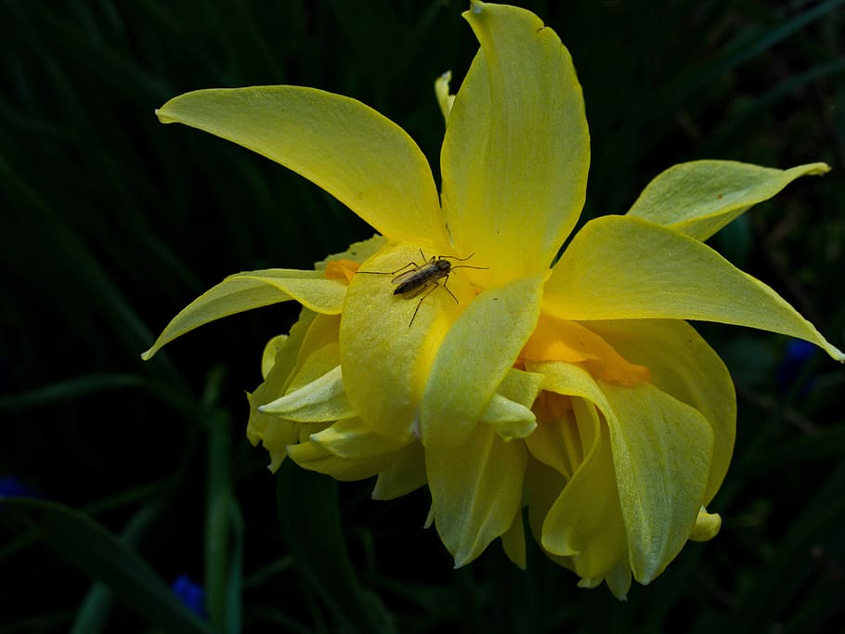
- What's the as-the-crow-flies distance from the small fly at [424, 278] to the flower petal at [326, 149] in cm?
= 2.3
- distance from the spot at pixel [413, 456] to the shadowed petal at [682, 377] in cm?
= 3.6
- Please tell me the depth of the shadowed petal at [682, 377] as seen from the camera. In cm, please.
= 16.6
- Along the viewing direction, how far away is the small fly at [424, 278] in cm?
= 16.1
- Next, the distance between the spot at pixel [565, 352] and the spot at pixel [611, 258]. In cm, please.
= 1.3
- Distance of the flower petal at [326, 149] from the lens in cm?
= 16.9
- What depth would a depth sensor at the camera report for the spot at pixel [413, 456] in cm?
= 16.6
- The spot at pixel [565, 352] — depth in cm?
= 16.0
